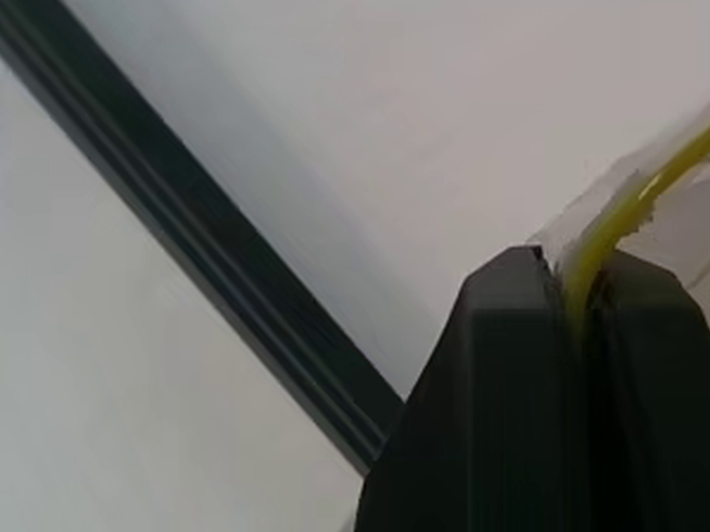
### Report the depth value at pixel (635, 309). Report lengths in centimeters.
7.7 cm

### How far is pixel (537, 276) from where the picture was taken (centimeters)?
8.5 cm

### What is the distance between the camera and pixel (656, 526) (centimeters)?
6.2 cm

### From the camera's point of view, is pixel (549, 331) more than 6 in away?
no

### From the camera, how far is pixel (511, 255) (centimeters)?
9.2 cm

